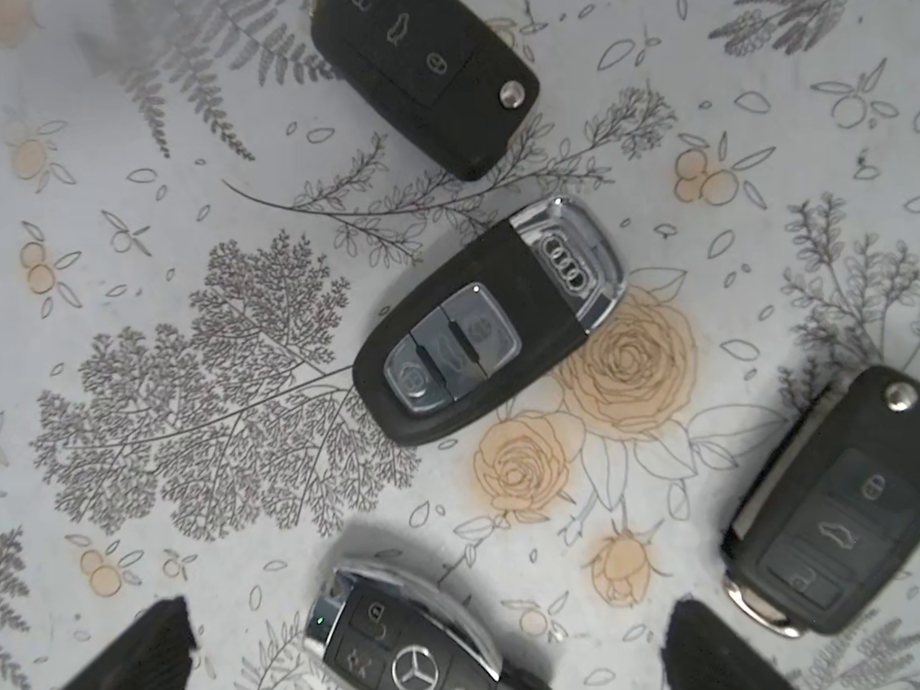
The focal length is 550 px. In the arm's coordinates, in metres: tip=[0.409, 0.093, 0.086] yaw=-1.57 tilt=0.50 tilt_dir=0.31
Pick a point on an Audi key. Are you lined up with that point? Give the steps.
Audi key: pixel (486, 329)
Going straight down, the gripper lands at: (467, 504)
Offset right in the picture: about 0.006 m
Offset up in the picture: about 0.049 m
Picture right, in the arm's axes = (cos(yaw), sin(yaw)) = (cos(-1.57), sin(-1.57)) = (0.001, -1.000)
Picture up, in the arm's axes = (-sin(yaw), cos(yaw)) = (1.000, 0.001)
Move = offset right * picture right + offset up * picture up = 0.006 * (0.001, -1.000) + 0.049 * (1.000, 0.001) = (0.049, -0.006) m
New position = tip + move = (0.409, 0.093) + (0.049, -0.006) = (0.458, 0.087) m
Distance to move = sqrt(0.049^2 + (-0.006)^2) = 0.049 m
Lined up (within 0.02 m)? 0.049 >= 0.02, so no
